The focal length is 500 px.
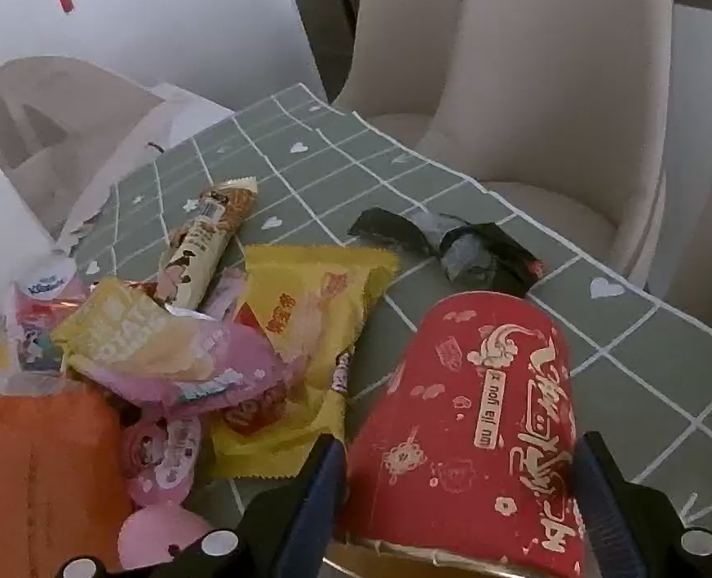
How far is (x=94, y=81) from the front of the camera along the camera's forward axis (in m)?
0.642

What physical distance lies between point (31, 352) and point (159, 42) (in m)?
1.827

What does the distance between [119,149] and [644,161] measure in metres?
0.695

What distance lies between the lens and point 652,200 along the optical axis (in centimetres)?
58.2

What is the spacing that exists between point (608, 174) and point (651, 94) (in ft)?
0.566

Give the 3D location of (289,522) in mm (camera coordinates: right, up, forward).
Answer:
(-14, -42, 85)

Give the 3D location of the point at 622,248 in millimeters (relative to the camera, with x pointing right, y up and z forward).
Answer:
(349, 58, 599)

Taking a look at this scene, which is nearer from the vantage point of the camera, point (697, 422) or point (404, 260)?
point (697, 422)

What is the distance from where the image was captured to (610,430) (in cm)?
15.0

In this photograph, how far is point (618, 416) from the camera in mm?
153

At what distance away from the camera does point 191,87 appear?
6.055 ft

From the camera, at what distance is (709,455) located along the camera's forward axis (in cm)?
12.7

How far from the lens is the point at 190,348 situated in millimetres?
204

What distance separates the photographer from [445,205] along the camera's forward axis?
0.281 m

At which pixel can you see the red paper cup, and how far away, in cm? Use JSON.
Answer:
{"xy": [484, 450], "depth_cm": 10.2}

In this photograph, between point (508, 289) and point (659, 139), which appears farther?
point (659, 139)

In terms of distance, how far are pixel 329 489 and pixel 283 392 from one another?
9.7 centimetres

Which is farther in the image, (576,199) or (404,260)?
(576,199)
